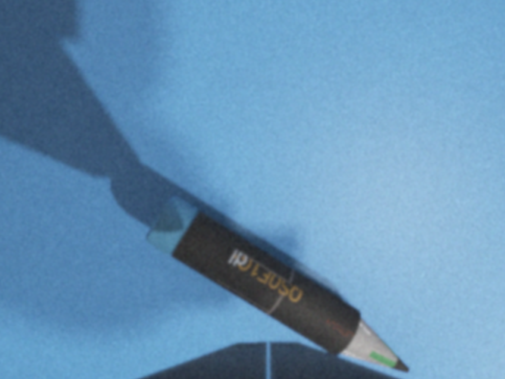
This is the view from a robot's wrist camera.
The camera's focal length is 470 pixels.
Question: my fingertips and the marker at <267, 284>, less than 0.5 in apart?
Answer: no

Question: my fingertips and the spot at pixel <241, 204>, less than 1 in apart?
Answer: no

